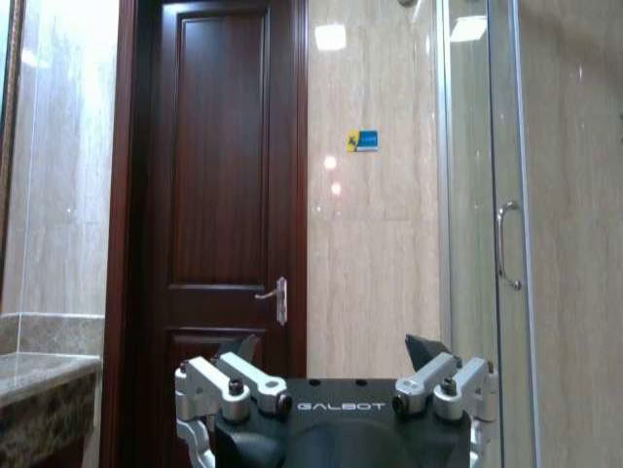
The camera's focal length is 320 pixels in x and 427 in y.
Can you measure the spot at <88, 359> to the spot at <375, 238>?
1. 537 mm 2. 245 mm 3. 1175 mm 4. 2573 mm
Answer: 3. 1175 mm
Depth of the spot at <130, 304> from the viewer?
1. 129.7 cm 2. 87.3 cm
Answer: 1. 129.7 cm
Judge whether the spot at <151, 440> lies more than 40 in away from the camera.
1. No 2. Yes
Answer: 2. Yes
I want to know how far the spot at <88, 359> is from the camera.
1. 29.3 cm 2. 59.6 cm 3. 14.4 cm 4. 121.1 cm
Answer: 4. 121.1 cm
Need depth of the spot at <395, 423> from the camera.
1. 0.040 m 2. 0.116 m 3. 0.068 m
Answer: 2. 0.116 m
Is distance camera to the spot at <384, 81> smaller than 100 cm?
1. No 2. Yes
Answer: 1. No
